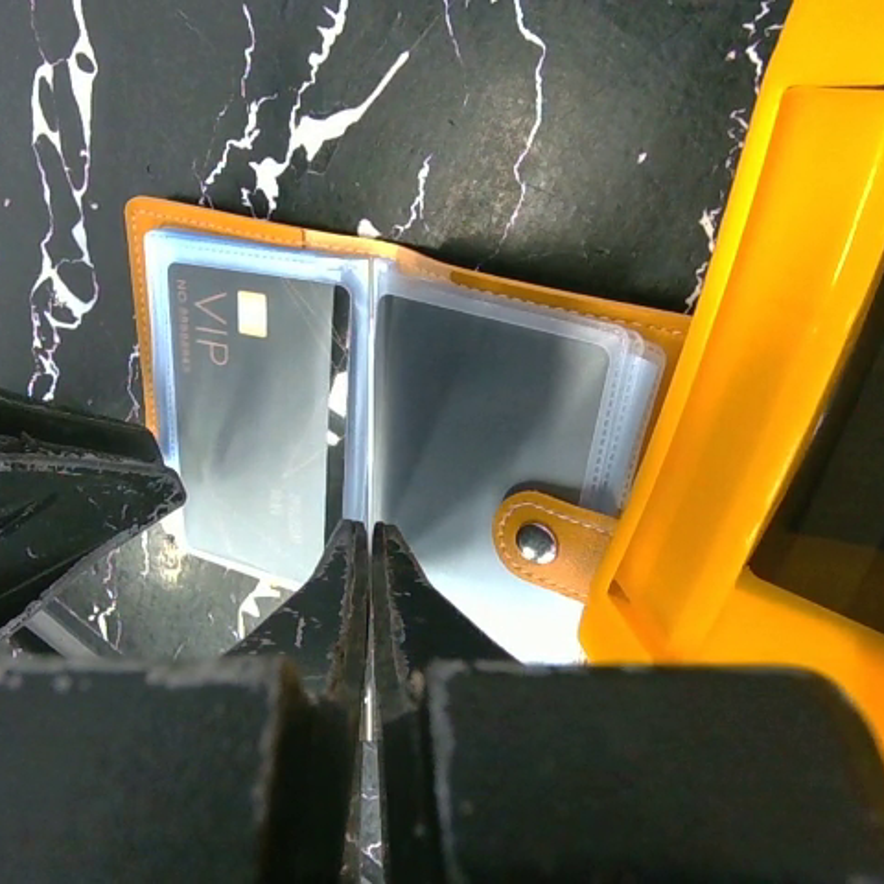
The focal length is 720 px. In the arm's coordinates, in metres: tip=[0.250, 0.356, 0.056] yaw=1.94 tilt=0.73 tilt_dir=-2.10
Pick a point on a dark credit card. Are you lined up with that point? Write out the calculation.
Dark credit card: pixel (260, 341)
Going straight down, the gripper lands at: (434, 495)
Offset right in the image ~ -0.048 m
Offset up in the image ~ 0.035 m
Image right, in the arm's axes = (cos(yaw), sin(yaw)) = (cos(1.94), sin(1.94)) = (-0.361, 0.933)
Image up, in the arm's axes = (-sin(yaw), cos(yaw)) = (-0.933, -0.361)
Move = offset right * image right + offset up * image up = -0.048 * (-0.361, 0.933) + 0.035 * (-0.933, -0.361) = (-0.015, -0.057) m
Goal = tip + move = (0.250, 0.356) + (-0.015, -0.057) = (0.235, 0.299) m
Distance to move = sqrt((-0.015)**2 + (-0.057)**2) = 0.059 m
Lined up (within 0.02 m)? 0.059 >= 0.02, so no
